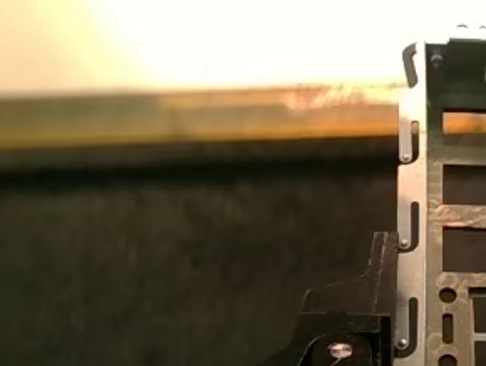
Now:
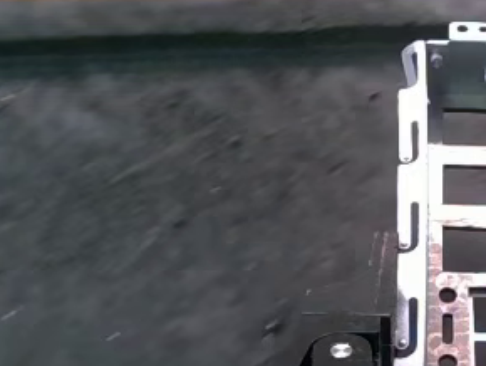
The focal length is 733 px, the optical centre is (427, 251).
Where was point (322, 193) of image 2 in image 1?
[370, 254]
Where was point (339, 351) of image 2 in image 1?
on the gripper
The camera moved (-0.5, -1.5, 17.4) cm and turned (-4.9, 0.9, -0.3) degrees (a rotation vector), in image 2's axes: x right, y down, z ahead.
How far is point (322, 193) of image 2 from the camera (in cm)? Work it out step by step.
Same point in image 1: (370, 254)
Lens distortion: small
Corrected for the turn = (370, 254) rotated by (4.9, -0.9, 0.3) degrees = (358, 191)
Parallax in x = 358 − 322 = 36 px
Pixels from centre = 358 − 427 = -69 px
Depth = (focal length × move right − pixels from centre × move ahead) / parallax = (733 × (-0.5) − (-69) × 17.4) / 36 = (-366.5 − (-1200.6)) / 36 = 834.1 / 36 = 23.2 cm
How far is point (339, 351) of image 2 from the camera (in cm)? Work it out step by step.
Same point in image 1: it moves with the camera, so can't triangulate
Depth ≈ 11.5 cm
